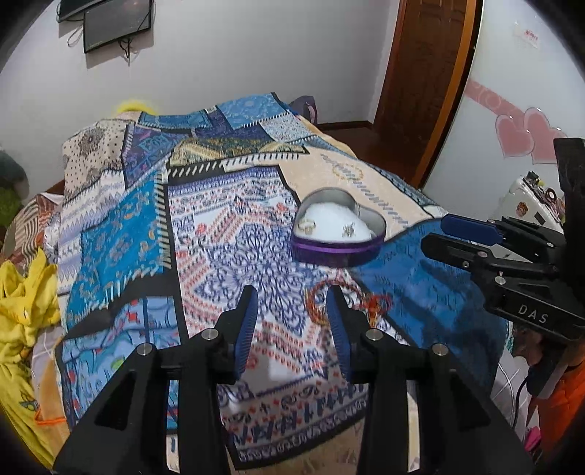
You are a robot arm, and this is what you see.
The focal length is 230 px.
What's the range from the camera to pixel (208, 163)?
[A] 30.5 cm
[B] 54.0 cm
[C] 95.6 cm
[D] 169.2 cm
[A]
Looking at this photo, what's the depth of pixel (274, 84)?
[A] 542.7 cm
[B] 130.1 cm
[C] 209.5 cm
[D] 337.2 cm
[B]
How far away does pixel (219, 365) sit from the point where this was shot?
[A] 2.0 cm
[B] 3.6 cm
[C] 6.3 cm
[C]
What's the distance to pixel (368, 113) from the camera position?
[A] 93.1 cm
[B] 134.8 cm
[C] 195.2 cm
[C]
